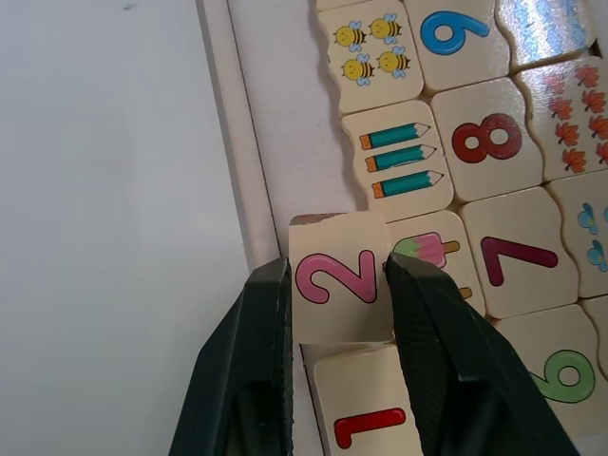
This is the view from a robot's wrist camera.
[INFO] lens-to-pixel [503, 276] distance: 11.3 cm
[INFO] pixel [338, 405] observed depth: 11.4 cm
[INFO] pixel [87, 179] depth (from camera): 13.1 cm
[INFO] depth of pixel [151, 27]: 13.4 cm
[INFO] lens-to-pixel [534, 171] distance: 11.5 cm
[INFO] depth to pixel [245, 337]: 6.8 cm
